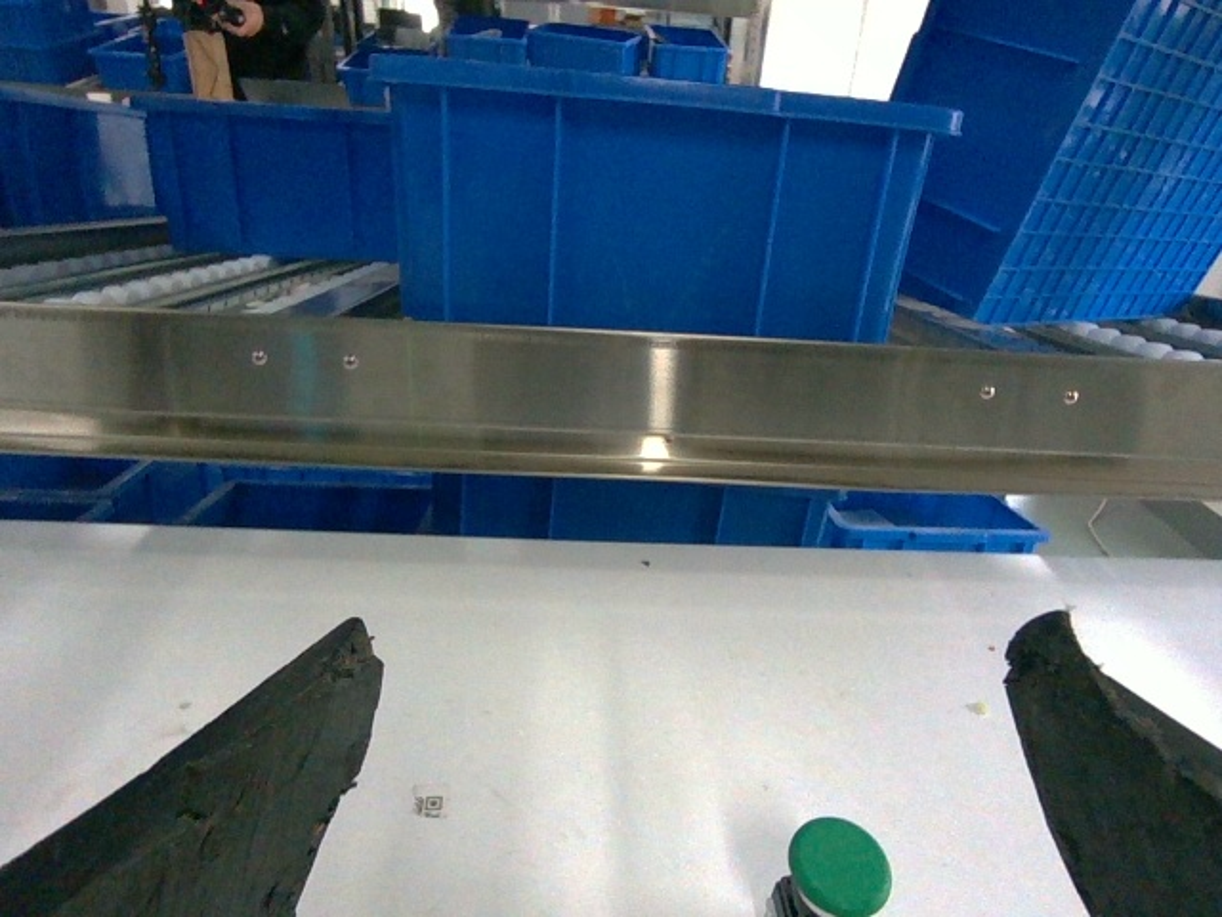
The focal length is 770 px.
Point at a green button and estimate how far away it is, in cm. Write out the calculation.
Location: (837, 864)
Opposite edges: (791, 867), (888, 867)
Size in pixels = 888 - 791 = 97 px
True size ~ 3.6 cm
Depth = focal length * true size / size in pixels = 770 * 3.6 / 97 = 28.6 cm
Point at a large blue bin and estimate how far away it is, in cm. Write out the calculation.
Location: (252, 180)
Opposite edges: (259, 253), (268, 106)
Size in pixels = sqrt((268 - 259)**2 + (253 - 106)**2) = 147 px
True size ~ 16.6 cm
Depth = focal length * true size / size in pixels = 770 * 16.6 / 147 = 87.0 cm
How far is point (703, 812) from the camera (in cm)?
38.5
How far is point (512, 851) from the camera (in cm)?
36.2
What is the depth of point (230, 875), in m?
0.070
